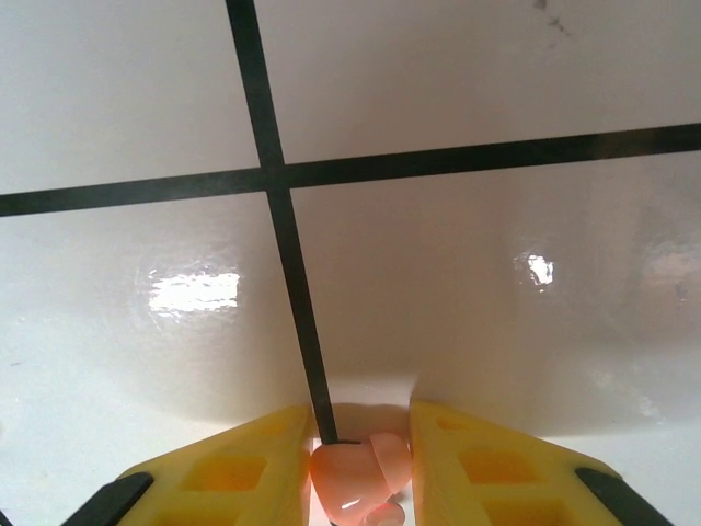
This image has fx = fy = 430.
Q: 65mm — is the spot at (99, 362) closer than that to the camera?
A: no
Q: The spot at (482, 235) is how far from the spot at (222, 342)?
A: 53mm
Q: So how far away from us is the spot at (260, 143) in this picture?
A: 66mm
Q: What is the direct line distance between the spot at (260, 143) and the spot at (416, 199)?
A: 26mm
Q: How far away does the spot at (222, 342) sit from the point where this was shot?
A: 86mm
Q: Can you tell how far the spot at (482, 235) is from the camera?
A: 71mm
